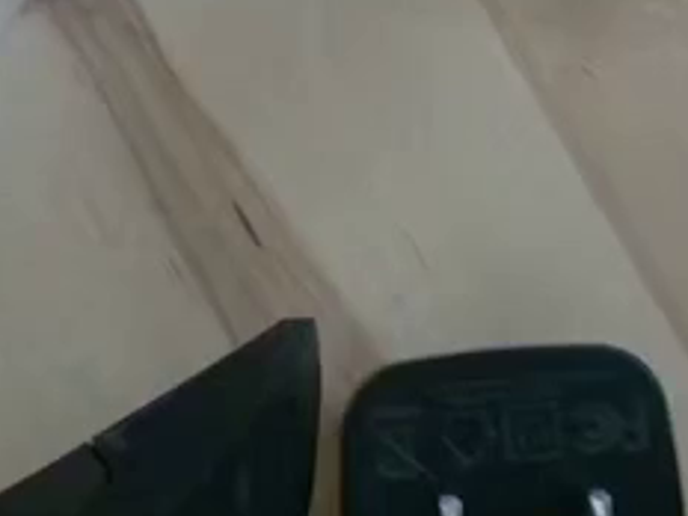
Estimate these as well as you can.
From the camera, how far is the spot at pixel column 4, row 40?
14.6 centimetres
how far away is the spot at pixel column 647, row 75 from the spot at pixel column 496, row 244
3.4 centimetres
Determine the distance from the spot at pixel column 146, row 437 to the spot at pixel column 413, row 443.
2.6 centimetres
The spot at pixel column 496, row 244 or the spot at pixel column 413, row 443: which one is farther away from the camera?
The spot at pixel column 496, row 244
